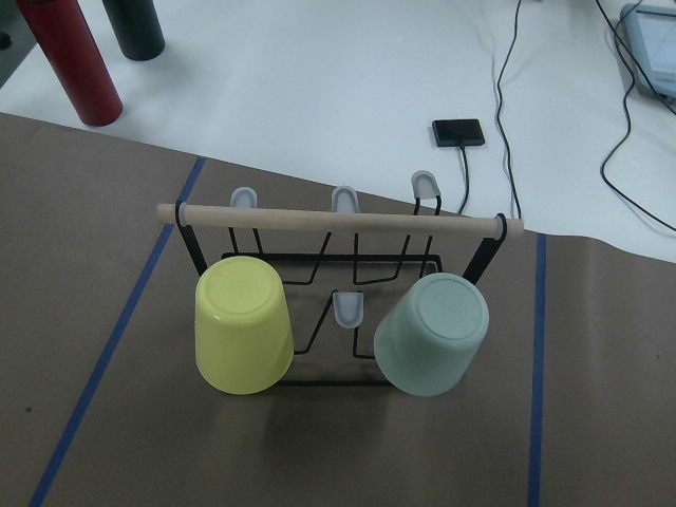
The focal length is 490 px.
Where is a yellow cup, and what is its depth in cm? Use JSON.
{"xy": [243, 324], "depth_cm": 31.8}
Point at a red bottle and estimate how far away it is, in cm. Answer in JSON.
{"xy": [57, 23], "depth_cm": 58.0}
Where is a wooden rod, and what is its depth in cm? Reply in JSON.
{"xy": [195, 216], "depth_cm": 33.1}
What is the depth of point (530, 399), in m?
0.462
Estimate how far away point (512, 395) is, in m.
0.464
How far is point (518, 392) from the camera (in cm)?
46.5
